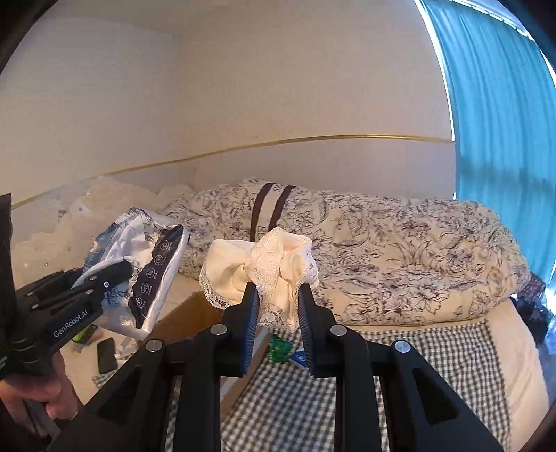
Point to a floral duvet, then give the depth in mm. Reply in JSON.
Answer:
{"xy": [382, 257], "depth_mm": 667}

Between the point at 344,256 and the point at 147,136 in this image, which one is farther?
the point at 147,136

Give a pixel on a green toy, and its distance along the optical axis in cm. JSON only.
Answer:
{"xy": [279, 349], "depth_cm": 48.5}

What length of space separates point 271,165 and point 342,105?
1.956 feet

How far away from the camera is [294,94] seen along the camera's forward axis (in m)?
1.141

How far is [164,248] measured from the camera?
18.8 cm

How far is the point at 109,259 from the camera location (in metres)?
0.149

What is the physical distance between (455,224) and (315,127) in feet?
3.064

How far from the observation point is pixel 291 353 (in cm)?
48.6

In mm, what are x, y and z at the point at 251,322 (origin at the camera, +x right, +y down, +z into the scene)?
(-11, 38, 86)

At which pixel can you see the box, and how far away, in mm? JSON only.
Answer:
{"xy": [198, 313], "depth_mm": 552}

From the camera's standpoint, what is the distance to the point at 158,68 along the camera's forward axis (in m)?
1.230

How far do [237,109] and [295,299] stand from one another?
154.6cm

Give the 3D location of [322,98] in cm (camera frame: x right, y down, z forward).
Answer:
(26.8, -80.9, 108.4)

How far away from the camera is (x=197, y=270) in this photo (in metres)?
0.807

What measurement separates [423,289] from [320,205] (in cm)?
53.2

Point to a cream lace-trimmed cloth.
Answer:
(264, 264)

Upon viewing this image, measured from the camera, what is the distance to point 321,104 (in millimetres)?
1100

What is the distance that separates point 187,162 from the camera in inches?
63.48

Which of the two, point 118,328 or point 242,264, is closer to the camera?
point 242,264

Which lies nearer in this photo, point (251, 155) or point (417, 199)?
point (417, 199)

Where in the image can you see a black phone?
(106, 355)
